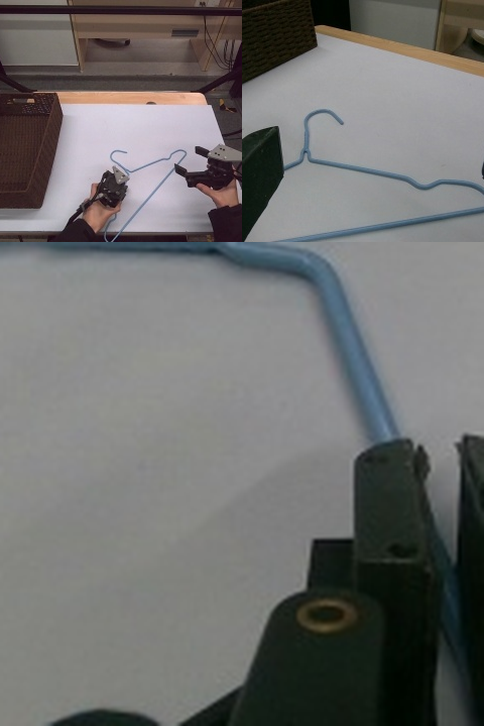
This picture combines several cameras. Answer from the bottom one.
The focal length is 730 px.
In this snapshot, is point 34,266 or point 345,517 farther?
point 34,266

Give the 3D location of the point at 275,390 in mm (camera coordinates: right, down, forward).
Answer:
(6, -16, 124)

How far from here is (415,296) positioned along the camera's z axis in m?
0.125

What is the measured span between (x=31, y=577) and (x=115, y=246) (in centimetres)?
6.2

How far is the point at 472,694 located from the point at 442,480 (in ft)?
0.118

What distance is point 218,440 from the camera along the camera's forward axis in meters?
0.123

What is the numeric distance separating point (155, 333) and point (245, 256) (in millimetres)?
21

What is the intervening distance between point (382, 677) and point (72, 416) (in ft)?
0.273

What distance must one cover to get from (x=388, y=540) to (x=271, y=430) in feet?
0.159

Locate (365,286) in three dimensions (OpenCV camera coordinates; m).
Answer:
(0.022, -0.036, 0.128)

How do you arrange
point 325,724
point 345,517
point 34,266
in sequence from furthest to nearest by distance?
point 34,266, point 345,517, point 325,724

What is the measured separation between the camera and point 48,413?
0.129 metres

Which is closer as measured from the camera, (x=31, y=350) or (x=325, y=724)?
(x=325, y=724)

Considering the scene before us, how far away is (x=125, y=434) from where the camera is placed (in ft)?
0.413

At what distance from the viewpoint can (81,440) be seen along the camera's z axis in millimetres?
127

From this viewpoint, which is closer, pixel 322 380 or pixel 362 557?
pixel 362 557

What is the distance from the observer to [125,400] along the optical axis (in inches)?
5.03

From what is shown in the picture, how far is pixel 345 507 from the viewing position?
0.115 m

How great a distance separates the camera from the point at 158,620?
114 millimetres

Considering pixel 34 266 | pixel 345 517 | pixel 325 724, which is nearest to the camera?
pixel 325 724

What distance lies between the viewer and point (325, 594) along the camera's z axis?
0.238 feet

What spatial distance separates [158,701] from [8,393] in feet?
0.193

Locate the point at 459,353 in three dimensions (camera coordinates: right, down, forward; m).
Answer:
(0.038, -0.023, 0.121)
